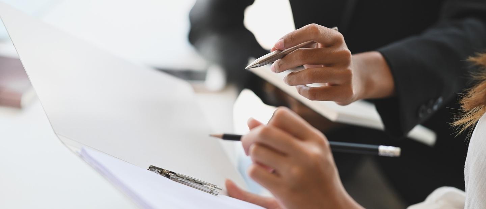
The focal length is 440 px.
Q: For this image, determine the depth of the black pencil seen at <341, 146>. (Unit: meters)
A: 0.448
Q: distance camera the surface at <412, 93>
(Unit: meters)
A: 0.425
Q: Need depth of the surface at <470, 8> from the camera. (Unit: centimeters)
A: 60.8
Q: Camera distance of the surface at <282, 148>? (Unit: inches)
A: 11.3
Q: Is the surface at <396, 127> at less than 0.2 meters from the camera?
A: nope
